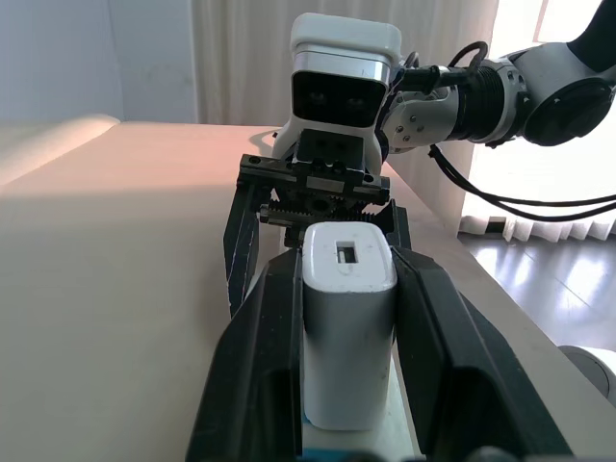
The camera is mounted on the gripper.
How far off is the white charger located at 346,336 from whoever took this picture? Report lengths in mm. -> 89 millimetres
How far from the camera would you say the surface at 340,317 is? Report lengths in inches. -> 3.4 inches
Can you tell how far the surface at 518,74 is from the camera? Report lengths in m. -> 0.282 metres
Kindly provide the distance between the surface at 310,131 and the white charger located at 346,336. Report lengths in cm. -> 12.7 centimetres
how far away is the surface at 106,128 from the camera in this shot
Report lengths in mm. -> 593 millimetres
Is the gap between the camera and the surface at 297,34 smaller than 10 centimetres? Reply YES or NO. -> NO
